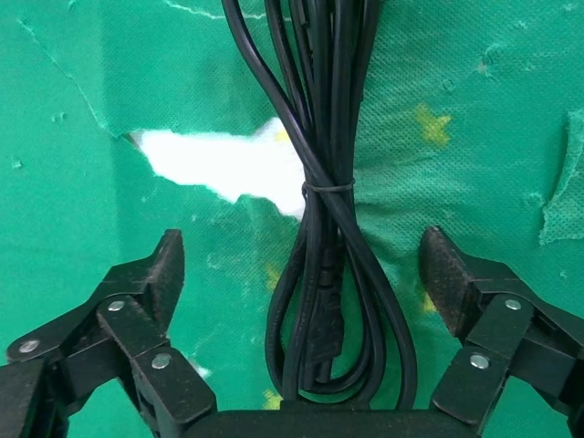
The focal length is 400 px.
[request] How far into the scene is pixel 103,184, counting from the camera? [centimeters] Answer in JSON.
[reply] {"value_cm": 20.1}
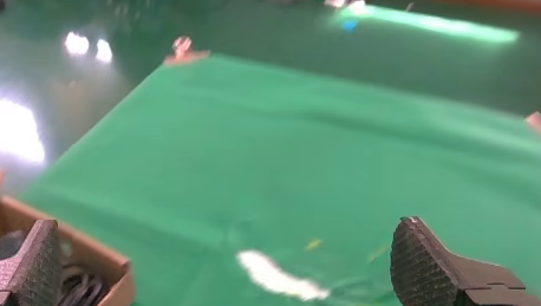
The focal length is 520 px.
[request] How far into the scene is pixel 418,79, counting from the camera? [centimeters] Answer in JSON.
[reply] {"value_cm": 233.0}
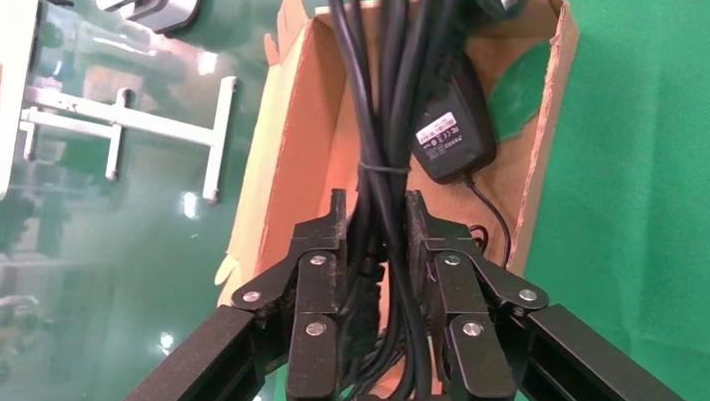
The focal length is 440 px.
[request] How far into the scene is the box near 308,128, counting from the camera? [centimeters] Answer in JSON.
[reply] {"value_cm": 33.4}
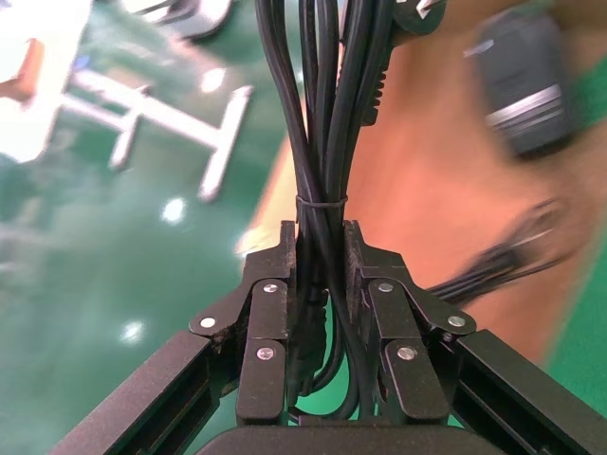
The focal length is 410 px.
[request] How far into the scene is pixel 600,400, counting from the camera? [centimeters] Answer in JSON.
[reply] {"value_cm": 24.1}
